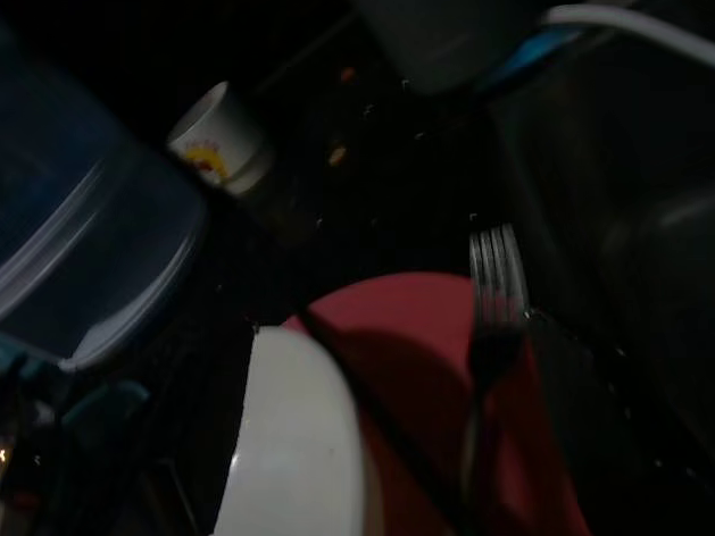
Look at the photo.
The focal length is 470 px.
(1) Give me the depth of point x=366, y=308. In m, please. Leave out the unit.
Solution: 0.237
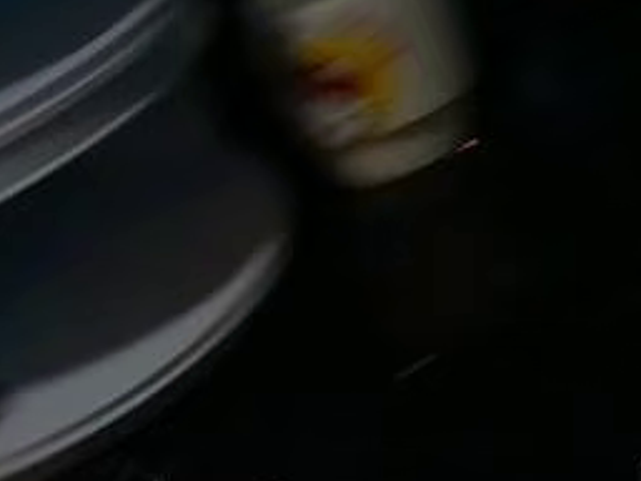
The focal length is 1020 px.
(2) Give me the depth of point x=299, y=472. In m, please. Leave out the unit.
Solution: 0.302
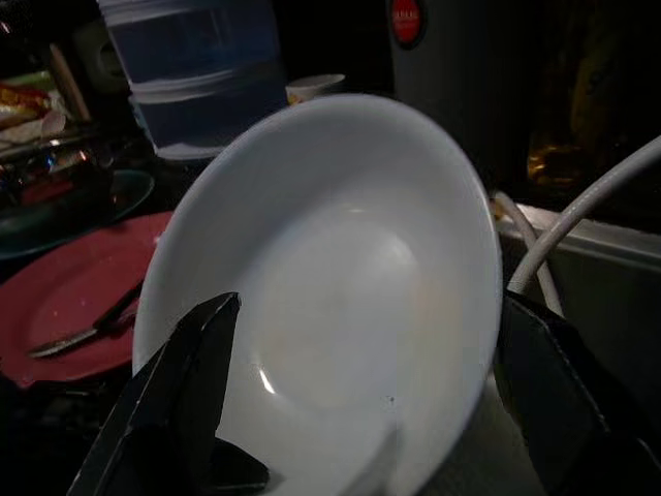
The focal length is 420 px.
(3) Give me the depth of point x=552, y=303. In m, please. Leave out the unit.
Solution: 0.335
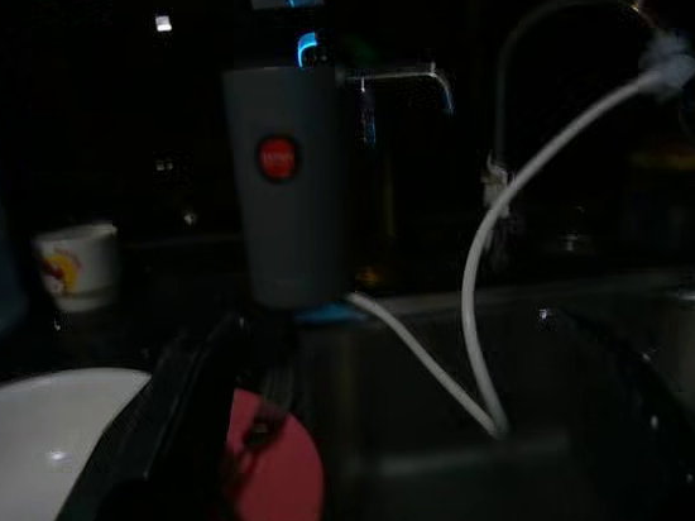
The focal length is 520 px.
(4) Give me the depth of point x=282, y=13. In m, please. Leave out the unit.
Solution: 0.572
